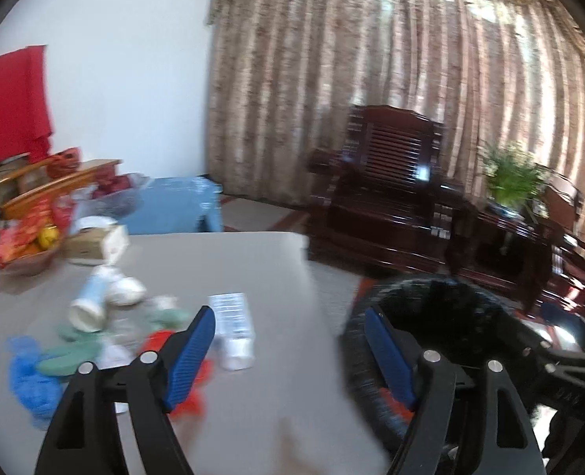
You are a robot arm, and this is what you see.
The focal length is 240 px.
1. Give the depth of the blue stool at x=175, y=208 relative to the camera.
Its depth is about 65.6 cm.
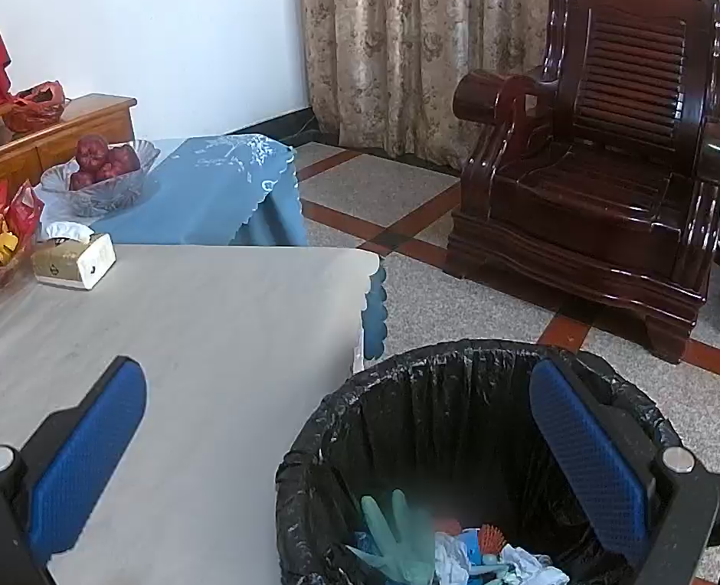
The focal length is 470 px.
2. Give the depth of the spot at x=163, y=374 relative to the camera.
Its depth is about 48.5 cm.
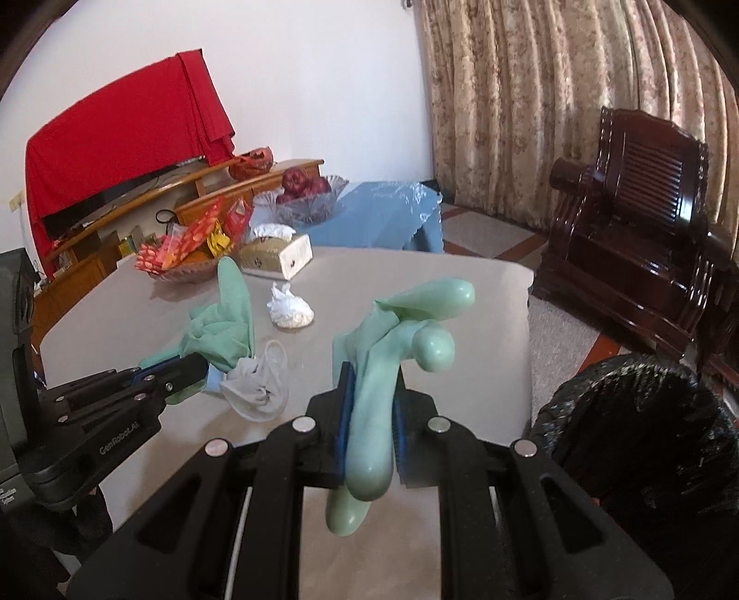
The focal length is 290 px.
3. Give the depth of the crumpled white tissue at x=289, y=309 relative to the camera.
Its depth is about 35.0 cm.
